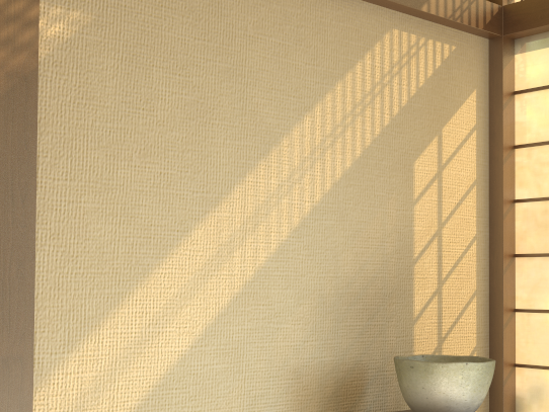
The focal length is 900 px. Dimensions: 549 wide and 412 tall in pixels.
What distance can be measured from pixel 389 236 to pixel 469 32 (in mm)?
1082

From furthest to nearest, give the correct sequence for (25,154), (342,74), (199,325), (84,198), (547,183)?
1. (547,183)
2. (342,74)
3. (199,325)
4. (84,198)
5. (25,154)

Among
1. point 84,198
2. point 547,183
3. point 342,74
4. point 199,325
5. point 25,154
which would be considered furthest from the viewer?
point 547,183

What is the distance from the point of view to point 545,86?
4.10 metres

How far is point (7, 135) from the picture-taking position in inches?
99.1

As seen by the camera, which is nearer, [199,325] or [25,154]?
[25,154]

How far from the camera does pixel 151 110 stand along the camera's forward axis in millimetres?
2944

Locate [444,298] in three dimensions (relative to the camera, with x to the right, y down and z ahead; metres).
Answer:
(0.74, 0.40, 3.92)

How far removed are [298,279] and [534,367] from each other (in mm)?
1353

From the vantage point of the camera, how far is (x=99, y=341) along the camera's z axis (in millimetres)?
2755

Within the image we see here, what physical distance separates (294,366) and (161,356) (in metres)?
0.60

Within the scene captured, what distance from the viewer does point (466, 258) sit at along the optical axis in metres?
4.04

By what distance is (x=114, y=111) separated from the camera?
9.35 ft

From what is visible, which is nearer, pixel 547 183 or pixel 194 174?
pixel 194 174

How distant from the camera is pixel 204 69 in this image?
310 centimetres

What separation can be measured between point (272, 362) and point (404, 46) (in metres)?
1.48

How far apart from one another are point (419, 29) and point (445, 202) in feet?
2.46

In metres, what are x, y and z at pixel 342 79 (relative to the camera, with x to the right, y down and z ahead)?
(0.27, -0.49, 3.57)

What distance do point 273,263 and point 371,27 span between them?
3.60 feet

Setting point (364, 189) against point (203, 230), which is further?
point (364, 189)

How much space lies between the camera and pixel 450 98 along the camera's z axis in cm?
402

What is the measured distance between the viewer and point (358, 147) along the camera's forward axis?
360 cm

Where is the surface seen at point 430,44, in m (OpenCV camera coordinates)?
(0.67, -0.70, 3.95)
